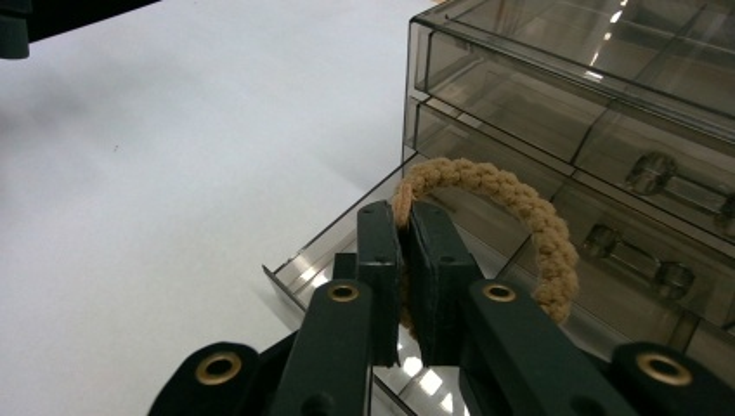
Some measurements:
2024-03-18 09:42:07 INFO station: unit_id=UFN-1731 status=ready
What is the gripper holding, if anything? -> A braided tan rope loop
Tell me the distance from the viewpoint to the spot at (x=39, y=382). Give it in cm. Just the number. -> 17.0
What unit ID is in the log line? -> The unit ID is UFN-1731.
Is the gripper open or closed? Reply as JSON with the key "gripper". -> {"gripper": "closed"}
which one closer to camera, the drawer located at (x=304, y=267) or the spot at (x=28, y=113)? -> drawer located at (x=304, y=267)
How distant is the spot at (x=262, y=160) from the drawer located at (x=304, y=267)? Give it in cm. Just the number. -> 9.3
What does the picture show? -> A dark gripper holds a braided tan rope loop near a smoky transparent drawer unit on a white surface.
